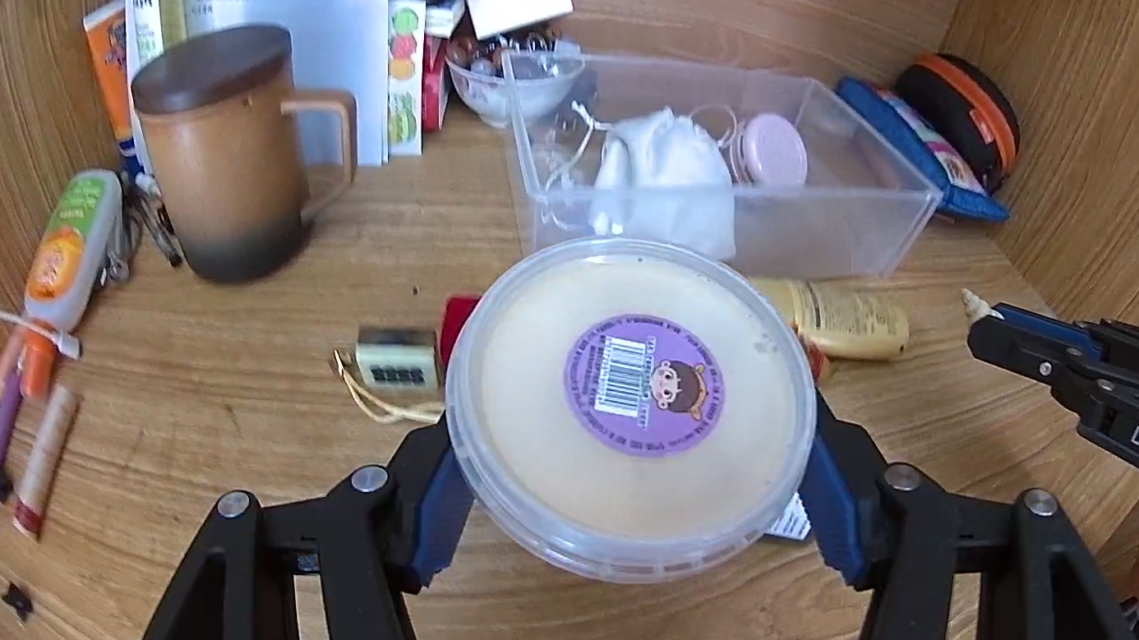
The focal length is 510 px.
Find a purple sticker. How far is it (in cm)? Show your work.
Position in the image: (644, 386)
Opposite edges: (563, 379), (723, 391)
Span in the image = √((723 - 563)² + (391 - 379)²) = 160 px
Physical span ≈ 2.9 cm
Depth = focal length · physical span / span in the image = 510 · 2.9 / 160 = 9.2 cm
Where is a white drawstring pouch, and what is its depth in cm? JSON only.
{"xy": [658, 149], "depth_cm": 29.1}
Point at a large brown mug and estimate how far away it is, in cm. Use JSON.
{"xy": [219, 101], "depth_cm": 14.7}
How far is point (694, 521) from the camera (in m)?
0.07
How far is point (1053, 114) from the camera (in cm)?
34.4
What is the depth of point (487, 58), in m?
0.33
